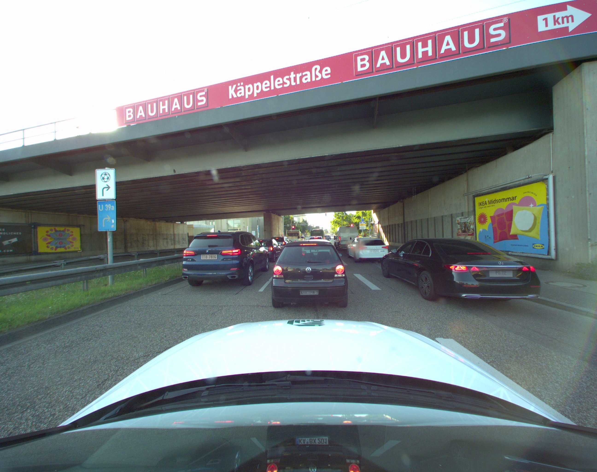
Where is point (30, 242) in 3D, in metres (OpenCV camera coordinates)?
(-24.77, 0.68, 20.31)

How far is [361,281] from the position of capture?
7.53m

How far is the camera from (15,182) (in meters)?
15.4

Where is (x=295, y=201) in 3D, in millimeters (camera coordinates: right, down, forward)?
(-775, -3398, 23270)

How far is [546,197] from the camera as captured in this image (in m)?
7.45

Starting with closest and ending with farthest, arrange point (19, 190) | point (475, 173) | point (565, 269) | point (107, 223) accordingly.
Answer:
point (565, 269) < point (475, 173) < point (19, 190) < point (107, 223)

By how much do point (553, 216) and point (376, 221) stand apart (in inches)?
976

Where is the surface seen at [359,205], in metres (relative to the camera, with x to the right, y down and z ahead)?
(7.19, -3.67, 28.21)

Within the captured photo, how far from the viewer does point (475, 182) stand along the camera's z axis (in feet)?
36.8

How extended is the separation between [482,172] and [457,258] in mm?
8757

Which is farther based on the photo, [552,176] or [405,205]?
[405,205]

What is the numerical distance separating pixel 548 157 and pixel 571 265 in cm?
358

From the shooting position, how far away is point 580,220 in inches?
260

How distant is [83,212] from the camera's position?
24.9 meters

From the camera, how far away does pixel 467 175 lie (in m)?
11.9

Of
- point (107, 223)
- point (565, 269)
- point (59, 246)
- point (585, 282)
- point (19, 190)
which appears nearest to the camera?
point (585, 282)

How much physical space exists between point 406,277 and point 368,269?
12.3ft

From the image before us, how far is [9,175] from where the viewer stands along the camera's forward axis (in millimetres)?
15576

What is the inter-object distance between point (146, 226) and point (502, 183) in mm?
40176

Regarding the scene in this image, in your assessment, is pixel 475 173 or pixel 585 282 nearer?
pixel 585 282

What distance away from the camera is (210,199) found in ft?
65.5

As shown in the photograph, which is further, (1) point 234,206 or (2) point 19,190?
(1) point 234,206

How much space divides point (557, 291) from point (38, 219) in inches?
1372
